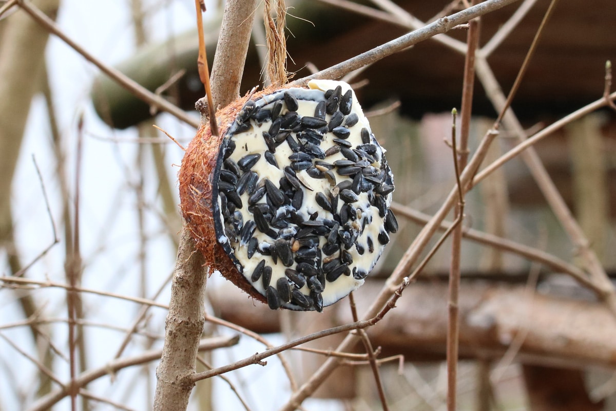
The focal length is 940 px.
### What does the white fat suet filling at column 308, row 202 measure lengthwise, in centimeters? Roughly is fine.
11 cm

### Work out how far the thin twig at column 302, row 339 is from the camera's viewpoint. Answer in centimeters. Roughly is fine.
41 cm

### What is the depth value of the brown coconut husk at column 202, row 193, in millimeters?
440 mm

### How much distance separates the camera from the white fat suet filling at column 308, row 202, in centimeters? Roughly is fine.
46 cm

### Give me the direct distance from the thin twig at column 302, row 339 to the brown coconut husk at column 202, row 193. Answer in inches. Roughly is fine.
3 in

